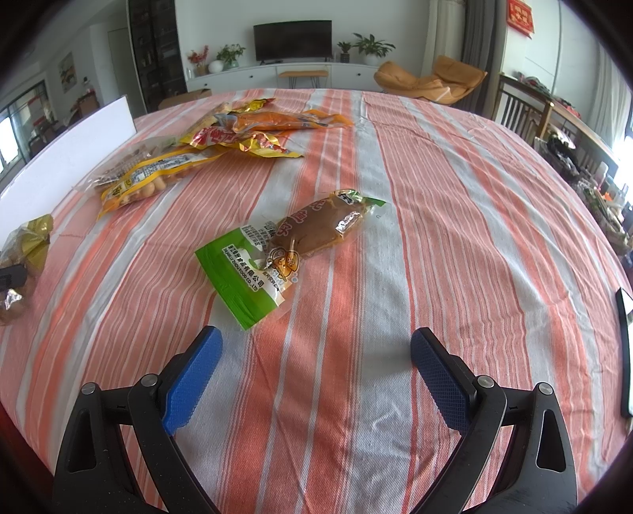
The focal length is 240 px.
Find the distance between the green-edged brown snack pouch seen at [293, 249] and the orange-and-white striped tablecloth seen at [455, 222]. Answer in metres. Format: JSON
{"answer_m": 0.126}

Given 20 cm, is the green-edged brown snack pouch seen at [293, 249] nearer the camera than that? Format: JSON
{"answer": true}

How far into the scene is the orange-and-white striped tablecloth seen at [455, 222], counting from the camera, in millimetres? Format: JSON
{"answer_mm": 163}

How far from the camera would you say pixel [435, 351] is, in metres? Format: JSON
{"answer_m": 0.082}

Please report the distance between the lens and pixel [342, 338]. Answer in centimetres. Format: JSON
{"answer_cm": 11.2}

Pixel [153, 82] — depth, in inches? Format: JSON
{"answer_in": 80.1}

